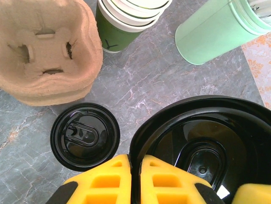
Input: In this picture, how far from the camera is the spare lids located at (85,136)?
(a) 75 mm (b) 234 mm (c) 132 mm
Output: b
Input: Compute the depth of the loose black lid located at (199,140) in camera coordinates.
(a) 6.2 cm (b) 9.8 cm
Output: b
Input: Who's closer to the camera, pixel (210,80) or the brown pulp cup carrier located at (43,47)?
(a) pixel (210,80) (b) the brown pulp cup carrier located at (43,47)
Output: b
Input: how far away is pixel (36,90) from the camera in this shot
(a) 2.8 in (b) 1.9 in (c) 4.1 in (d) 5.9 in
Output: d
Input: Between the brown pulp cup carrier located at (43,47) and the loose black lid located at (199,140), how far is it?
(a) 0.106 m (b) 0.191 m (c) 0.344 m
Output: b
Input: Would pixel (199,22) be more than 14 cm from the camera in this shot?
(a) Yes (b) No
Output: a
